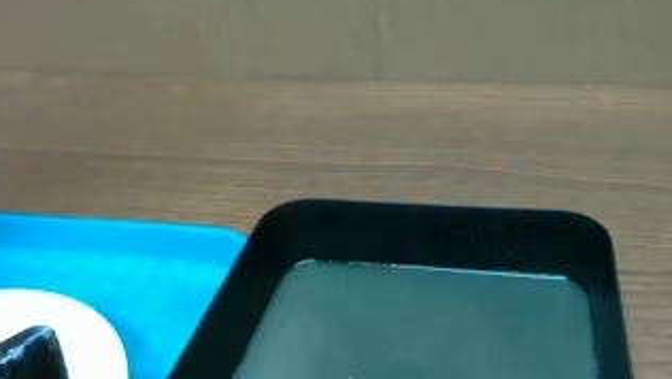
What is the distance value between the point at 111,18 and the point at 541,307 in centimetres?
52.3

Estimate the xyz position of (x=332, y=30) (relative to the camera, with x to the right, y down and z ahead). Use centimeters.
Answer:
(-0.2, -14.8, 63.4)

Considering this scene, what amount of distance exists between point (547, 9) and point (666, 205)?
0.217 m

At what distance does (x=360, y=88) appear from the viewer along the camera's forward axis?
0.631 m

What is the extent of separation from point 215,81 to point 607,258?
0.446m

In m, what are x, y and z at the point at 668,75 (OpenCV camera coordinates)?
(0.289, -0.098, 0.569)

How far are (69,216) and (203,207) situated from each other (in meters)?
0.091

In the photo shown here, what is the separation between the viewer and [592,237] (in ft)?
1.147

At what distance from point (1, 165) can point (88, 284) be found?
20.4 centimetres

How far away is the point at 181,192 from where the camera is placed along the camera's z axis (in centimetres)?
50.6

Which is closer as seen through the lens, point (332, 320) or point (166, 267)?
point (332, 320)

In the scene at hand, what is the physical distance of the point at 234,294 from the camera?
1.169 feet

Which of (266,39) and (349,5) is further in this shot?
(266,39)

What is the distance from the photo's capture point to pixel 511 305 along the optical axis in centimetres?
36.3

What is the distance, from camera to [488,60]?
1.990ft

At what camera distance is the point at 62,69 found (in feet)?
2.430

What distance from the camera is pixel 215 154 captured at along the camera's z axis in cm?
55.2

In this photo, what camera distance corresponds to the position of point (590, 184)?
458mm

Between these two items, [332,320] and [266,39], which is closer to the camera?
[332,320]

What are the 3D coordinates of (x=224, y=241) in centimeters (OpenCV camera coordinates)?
(-6.6, 3.0, 42.7)

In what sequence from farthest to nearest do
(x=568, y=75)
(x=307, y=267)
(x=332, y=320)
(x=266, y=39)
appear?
(x=266, y=39) → (x=568, y=75) → (x=307, y=267) → (x=332, y=320)

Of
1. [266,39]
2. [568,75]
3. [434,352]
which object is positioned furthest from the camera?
[266,39]

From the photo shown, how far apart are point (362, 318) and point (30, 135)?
1.259 ft
